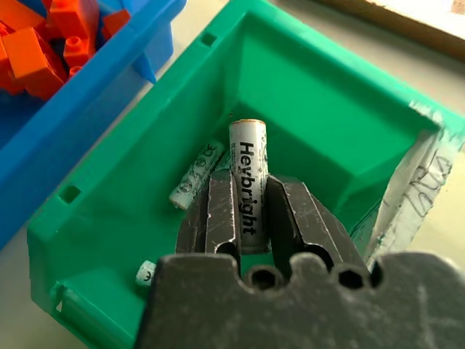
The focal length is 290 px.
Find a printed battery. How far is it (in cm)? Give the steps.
Pixel: (248, 134)
Opposite edges: (247, 119), (253, 253)
Size in the image = sqrt((253 - 247)^2 + (253 - 119)^2) = 134 px
Physical size ≈ 4.7 cm
Depth = focal length * physical size / size in the image = 290 * 4.7 / 134 = 10.2 cm
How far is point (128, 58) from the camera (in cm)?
15.1
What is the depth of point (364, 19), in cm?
24.0
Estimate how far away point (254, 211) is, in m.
0.099
